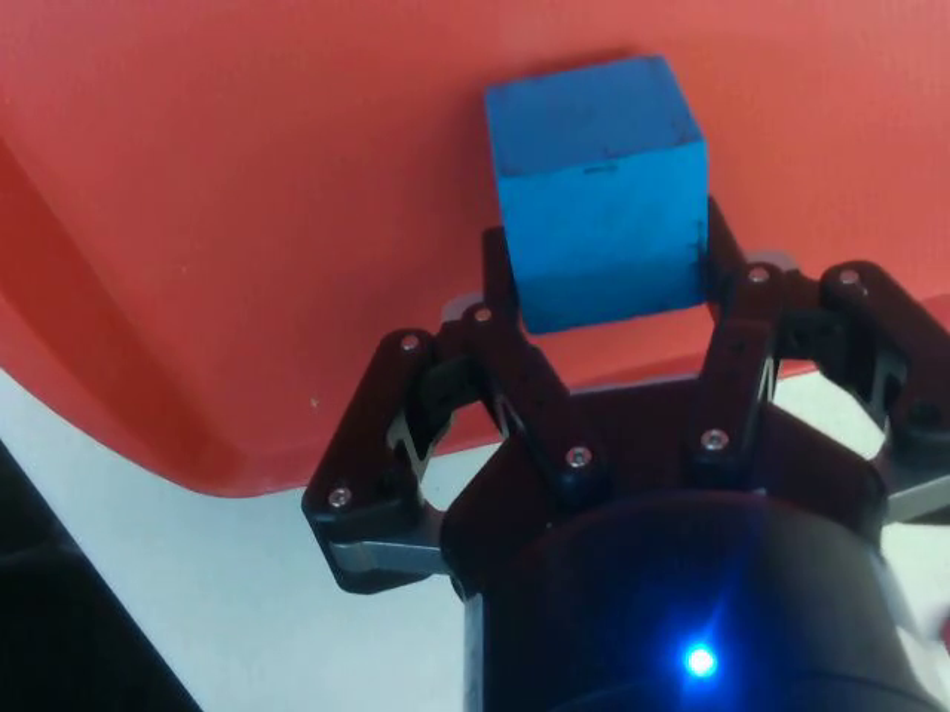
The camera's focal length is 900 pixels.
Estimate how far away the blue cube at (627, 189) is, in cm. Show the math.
Real span ≈ 4.5 cm
Edge pixels: (501, 213), (707, 174)
Span in pixels = sqrt((707 - 501)^2 + (213 - 174)^2) = 210 px
Distance = focal length * real span / span in pixels = 900 * 4.5 / 210 = 19.3 cm
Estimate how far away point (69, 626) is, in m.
1.68
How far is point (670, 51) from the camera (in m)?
0.26
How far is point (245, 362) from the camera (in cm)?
33.7
